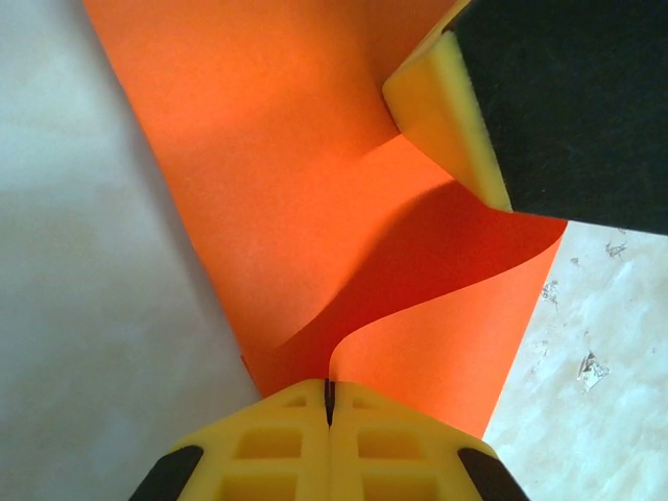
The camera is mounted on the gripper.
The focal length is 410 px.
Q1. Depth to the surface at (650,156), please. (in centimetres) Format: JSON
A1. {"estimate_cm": 6.0}

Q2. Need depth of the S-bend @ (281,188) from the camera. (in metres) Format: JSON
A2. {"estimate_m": 0.089}

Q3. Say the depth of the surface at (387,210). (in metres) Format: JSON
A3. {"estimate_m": 0.102}

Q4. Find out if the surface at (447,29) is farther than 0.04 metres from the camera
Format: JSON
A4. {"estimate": true}

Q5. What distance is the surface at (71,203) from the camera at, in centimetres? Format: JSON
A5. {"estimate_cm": 7.7}

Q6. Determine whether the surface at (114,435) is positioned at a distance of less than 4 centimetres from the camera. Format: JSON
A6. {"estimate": false}

